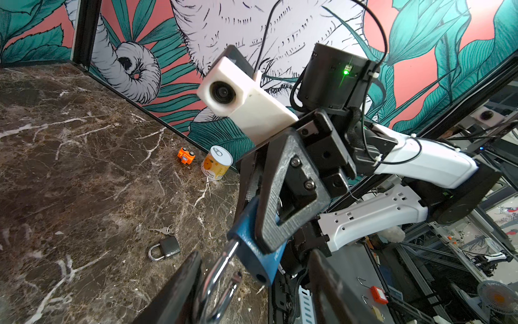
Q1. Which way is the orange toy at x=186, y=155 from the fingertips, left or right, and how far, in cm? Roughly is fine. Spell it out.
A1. left eighteen centimetres

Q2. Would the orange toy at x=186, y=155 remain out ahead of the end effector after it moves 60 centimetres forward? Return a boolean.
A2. false

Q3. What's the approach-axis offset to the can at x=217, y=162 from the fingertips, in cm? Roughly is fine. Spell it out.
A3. thirty-eight centimetres

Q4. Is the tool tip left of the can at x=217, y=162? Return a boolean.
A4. false

